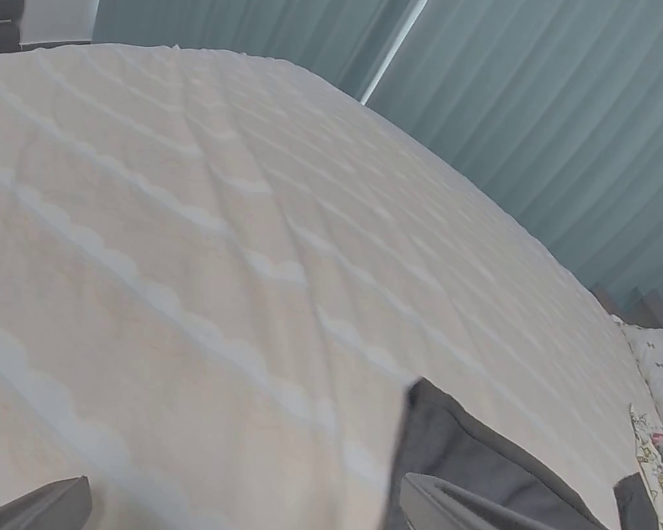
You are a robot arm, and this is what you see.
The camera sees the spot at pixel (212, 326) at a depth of 167 mm.
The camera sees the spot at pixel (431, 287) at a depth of 352 mm.
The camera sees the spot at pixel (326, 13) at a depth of 1313 mm.
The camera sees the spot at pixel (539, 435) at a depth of 288 mm.
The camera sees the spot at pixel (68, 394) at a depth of 100 mm.
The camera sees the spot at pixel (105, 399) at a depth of 109 mm.
